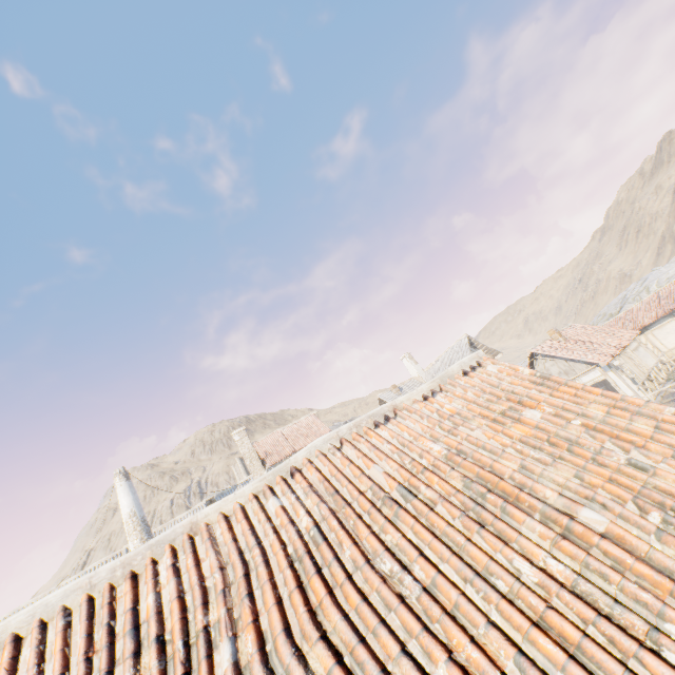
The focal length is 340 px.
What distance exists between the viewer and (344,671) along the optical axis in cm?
226

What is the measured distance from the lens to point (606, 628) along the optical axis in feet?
7.15

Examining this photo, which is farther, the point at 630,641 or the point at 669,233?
the point at 669,233

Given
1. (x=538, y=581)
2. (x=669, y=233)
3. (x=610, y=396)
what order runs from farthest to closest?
(x=669, y=233), (x=610, y=396), (x=538, y=581)

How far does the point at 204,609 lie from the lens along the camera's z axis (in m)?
2.84

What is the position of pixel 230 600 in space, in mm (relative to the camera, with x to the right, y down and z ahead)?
(-914, 2246, 2881)

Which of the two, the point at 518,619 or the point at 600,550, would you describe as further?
the point at 600,550

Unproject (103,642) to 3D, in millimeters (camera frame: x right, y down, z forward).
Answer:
(-1902, 2486, 2748)

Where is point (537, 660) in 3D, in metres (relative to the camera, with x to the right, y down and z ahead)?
(1.28, 2.07, 2.16)

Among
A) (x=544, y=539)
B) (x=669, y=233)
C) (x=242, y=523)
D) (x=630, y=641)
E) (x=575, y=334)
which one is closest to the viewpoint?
(x=630, y=641)

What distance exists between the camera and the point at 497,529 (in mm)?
2992

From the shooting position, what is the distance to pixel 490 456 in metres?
3.81

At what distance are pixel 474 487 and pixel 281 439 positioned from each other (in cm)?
3190

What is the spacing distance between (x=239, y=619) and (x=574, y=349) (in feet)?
82.7

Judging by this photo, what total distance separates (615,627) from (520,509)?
0.96 m

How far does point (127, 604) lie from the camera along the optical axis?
3021mm

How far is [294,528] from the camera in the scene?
3377 mm

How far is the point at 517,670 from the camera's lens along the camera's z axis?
213 cm

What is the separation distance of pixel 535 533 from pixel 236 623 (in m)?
2.58

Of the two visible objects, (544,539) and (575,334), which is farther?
(575,334)

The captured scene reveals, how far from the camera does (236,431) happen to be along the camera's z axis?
33375 millimetres

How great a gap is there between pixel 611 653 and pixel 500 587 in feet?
2.17

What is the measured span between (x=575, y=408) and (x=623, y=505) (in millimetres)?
1436
